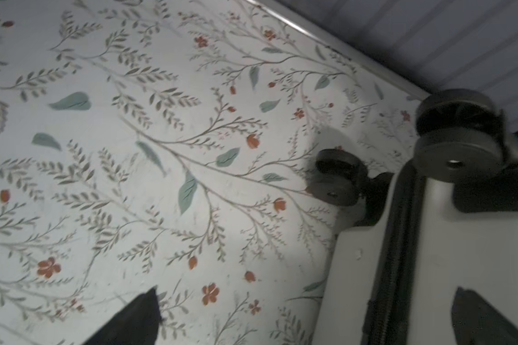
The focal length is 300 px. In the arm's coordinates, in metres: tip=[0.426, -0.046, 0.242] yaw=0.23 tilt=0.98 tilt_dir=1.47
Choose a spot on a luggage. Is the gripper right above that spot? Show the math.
Luggage: pixel (510, 288)
Going straight down, the gripper lands at: (195, 296)
Offset right in the picture ≈ 0.144 m
Offset up in the picture ≈ 0.005 m
Picture right, in the arm's axes = (cos(yaw), sin(yaw)) = (cos(0.23), sin(0.23)) = (0.974, 0.228)
Picture up, in the arm's axes = (-sin(yaw), cos(yaw)) = (-0.228, 0.974)
Move = offset right × picture right + offset up × picture up = 0.144 × (0.974, 0.228) + 0.005 × (-0.228, 0.974) = (0.139, 0.038) m
Target = tip + move = (0.426, -0.046) + (0.139, 0.038) = (0.565, -0.008) m
Length of the move = √(0.139² + 0.038²) = 0.144 m
Lined up (within 0.02 m)? 0.144 ≥ 0.02, so no
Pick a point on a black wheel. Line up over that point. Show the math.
Black wheel: pixel (456, 154)
Going straight down, the gripper lands at: (195, 296)
Offset right in the picture ≈ 0.135 m
Offset up in the picture ≈ 0.084 m
Picture right, in the arm's axes = (cos(yaw), sin(yaw)) = (cos(0.23), sin(0.23)) = (0.974, 0.228)
Picture up, in the arm's axes = (-sin(yaw), cos(yaw)) = (-0.228, 0.974)
Move = offset right × picture right + offset up × picture up = 0.135 × (0.974, 0.228) + 0.084 × (-0.228, 0.974) = (0.112, 0.113) m
Target = tip + move = (0.426, -0.046) + (0.112, 0.113) = (0.538, 0.067) m
Length of the move = √(0.112² + 0.113²) = 0.159 m
Lined up before the move (within 0.02 m)? 0.159 ≥ 0.02, so no
